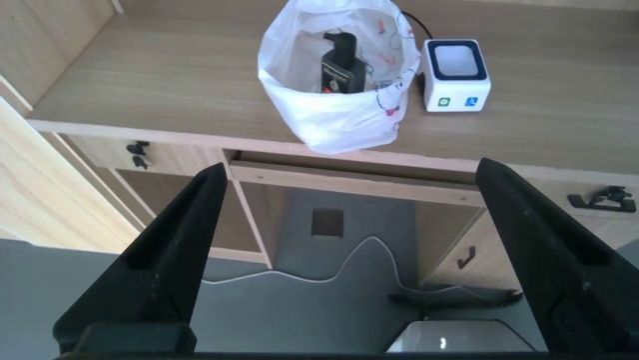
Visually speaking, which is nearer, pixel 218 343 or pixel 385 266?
pixel 218 343

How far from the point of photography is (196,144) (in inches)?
21.26

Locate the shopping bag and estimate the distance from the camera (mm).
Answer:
(334, 75), 480 mm

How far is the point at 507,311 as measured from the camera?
1.050 m

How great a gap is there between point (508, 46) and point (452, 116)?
25.4 centimetres

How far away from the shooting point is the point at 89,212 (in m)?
0.832

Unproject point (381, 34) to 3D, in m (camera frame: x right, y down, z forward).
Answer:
(0.114, -0.283, 0.604)

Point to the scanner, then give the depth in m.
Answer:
(456, 75), 0.521 m

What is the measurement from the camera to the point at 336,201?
4.174 feet

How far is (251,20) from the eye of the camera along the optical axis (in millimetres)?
705

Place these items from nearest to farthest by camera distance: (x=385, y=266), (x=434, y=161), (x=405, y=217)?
1. (x=434, y=161)
2. (x=385, y=266)
3. (x=405, y=217)

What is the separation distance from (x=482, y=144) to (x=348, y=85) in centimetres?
23.1

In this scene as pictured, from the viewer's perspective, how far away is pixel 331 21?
63.2cm

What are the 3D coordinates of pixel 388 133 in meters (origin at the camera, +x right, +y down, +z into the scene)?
(0.104, -0.083, 0.497)

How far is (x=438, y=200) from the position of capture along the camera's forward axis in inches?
24.50

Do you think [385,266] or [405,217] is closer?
[385,266]

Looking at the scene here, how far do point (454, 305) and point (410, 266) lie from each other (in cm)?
17.7

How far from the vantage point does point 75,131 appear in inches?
21.75

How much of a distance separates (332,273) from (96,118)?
0.815 metres
